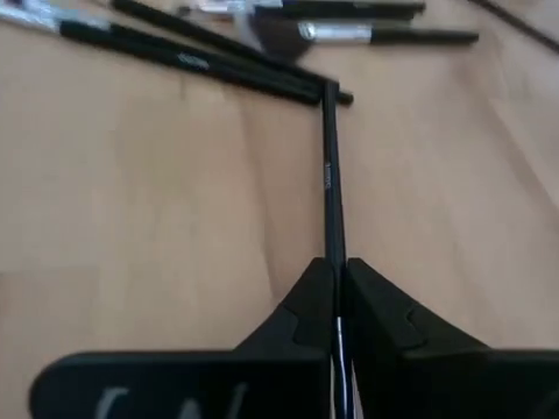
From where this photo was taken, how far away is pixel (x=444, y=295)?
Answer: I'd say 125 mm.
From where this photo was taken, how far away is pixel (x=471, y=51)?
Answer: I'd say 222 mm.
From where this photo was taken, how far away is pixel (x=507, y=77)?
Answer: I'd say 216 mm.
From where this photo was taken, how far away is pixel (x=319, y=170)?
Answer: I'd say 143 mm.
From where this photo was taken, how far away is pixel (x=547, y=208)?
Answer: I'd say 162 mm.
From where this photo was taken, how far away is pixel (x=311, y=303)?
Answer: I'd say 76 mm.
